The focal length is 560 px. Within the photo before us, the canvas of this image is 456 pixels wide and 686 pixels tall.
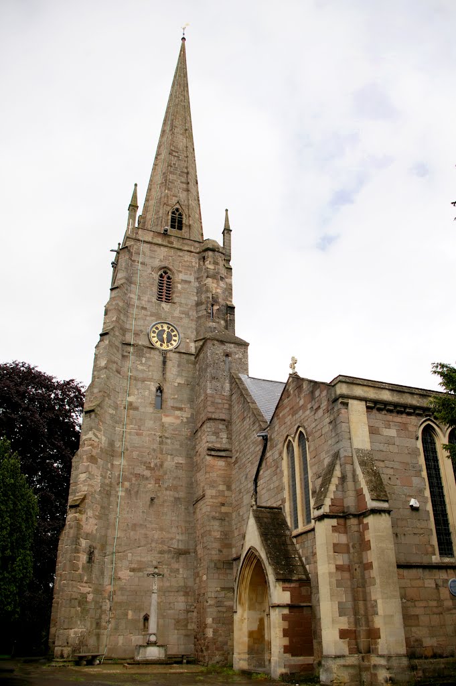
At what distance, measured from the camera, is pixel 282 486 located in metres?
17.2

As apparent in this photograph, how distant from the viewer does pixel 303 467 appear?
16281 millimetres

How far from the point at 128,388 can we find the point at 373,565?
47.9 ft

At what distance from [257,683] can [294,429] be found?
21.8 ft

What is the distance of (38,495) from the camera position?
2720 cm

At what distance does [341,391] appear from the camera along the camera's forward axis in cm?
1458

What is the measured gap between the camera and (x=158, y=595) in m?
21.2

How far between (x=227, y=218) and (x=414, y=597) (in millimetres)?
24689

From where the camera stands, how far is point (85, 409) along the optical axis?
886 inches

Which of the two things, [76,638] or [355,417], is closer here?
[355,417]

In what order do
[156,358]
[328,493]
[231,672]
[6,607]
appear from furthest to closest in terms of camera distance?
[156,358]
[6,607]
[231,672]
[328,493]

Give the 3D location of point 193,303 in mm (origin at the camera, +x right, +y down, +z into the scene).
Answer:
(-1741, -1959, 28141)

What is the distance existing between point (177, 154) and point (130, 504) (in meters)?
21.7

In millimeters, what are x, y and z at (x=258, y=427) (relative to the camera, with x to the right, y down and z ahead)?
(1097, 3016, 20031)

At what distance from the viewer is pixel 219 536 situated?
2105 cm

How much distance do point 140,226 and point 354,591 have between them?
2397 cm

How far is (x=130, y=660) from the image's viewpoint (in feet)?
64.1

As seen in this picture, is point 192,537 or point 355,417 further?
point 192,537

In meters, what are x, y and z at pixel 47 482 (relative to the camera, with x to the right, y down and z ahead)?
(-9.49, 7.30, 29.55)

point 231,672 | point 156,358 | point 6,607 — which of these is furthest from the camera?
point 156,358

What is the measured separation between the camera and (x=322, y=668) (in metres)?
12.5

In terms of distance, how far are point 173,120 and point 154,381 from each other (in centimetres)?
1966
